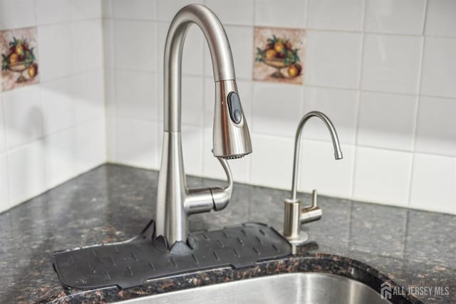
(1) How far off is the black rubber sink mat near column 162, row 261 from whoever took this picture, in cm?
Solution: 150.5 cm
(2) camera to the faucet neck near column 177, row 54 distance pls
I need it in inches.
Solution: 57.6 in
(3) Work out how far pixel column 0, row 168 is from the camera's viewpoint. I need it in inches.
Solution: 65.2 in
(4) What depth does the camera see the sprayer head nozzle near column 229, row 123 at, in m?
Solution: 1.362 m
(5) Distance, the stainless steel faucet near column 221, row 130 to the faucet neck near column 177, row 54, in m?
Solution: 0.169 m
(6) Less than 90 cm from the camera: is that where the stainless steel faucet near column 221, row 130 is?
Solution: no
